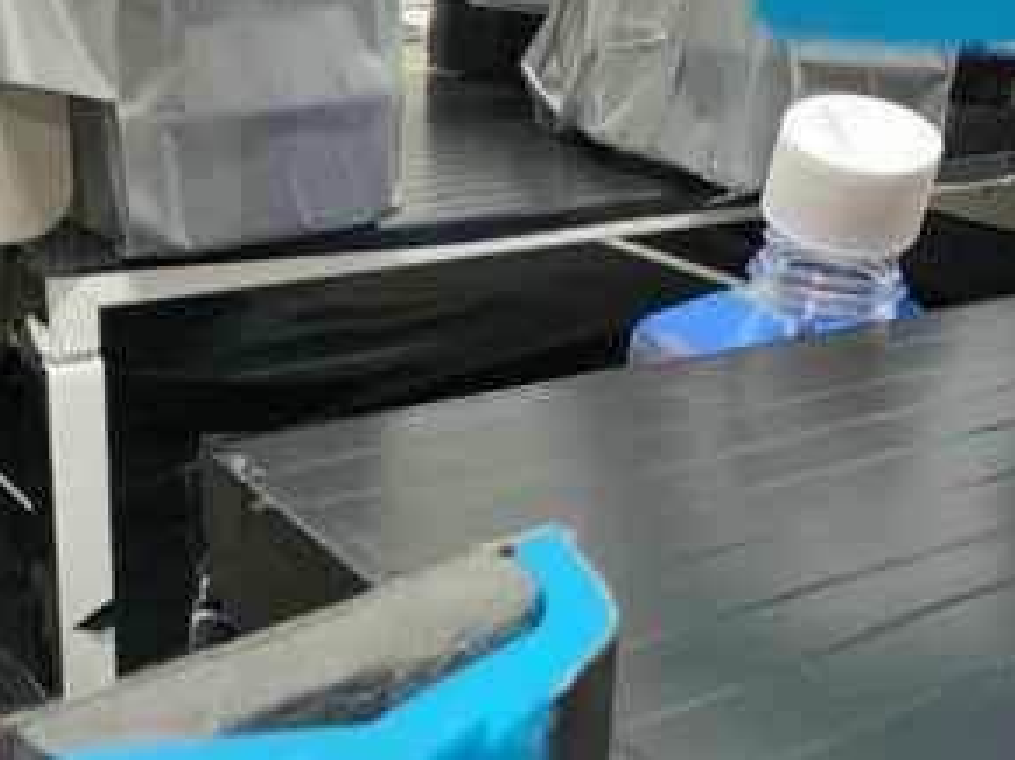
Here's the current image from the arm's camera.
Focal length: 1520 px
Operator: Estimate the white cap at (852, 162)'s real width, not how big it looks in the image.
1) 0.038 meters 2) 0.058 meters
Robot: 1
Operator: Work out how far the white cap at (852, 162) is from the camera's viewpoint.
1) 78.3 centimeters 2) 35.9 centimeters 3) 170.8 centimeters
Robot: 2
